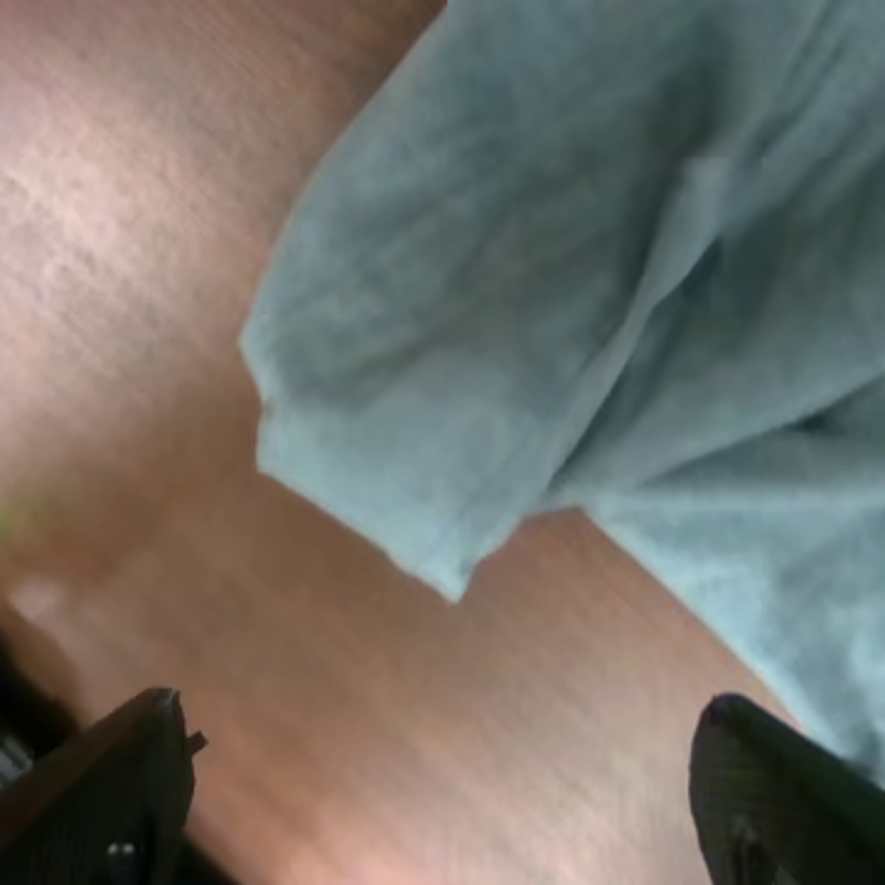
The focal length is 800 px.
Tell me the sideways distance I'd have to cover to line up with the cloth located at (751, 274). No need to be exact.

Looks like 70 millimeters to the right.

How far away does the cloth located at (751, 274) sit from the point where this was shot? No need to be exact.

The camera is 181 millimeters from the cloth located at (751, 274).

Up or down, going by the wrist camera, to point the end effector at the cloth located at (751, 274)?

It's up.

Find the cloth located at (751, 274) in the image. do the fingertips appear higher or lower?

The fingertips are lower in the image.

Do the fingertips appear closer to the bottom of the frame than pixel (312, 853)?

No.

